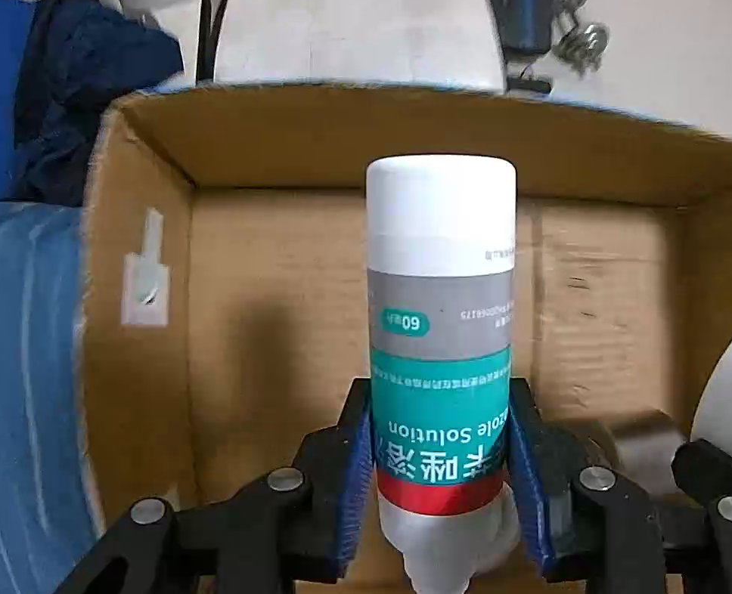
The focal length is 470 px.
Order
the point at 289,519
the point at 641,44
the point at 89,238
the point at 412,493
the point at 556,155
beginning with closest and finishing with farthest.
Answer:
the point at 289,519, the point at 412,493, the point at 89,238, the point at 556,155, the point at 641,44

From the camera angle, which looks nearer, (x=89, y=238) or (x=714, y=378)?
(x=714, y=378)

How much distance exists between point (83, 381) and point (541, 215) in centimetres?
24.8

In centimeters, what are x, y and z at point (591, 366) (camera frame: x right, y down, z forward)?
(13.4, 4.4, 25.5)

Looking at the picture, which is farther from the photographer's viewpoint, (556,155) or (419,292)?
(556,155)

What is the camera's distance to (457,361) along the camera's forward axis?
95 millimetres

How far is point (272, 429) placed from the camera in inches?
9.62

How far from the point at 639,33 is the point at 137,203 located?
146.9 cm

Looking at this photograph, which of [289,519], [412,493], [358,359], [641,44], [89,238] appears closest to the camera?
[289,519]

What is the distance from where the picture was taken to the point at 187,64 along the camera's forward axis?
1.860 ft

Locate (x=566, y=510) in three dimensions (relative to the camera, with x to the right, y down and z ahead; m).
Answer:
(0.035, 0.040, 0.073)

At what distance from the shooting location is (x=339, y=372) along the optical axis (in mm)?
248

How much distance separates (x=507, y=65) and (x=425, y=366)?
1136 mm

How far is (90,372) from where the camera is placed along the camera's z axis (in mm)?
147

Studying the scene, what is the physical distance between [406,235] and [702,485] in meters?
0.12

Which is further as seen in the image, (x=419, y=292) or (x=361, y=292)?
(x=361, y=292)

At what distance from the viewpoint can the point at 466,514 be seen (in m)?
0.11

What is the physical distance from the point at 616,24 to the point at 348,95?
136.7cm

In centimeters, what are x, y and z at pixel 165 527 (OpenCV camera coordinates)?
(-3.7, 4.1, 7.0)

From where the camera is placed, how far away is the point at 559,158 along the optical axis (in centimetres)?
20.2

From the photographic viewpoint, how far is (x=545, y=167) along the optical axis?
0.22 metres

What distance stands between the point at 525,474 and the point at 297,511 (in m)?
0.05

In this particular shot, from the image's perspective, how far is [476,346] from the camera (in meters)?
0.10
